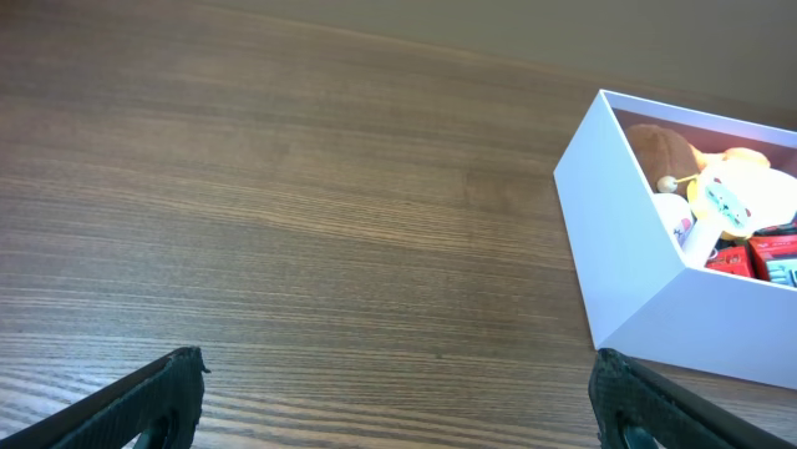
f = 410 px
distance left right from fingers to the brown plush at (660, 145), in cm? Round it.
right by 19 cm

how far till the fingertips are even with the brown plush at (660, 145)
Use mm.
around 221 mm

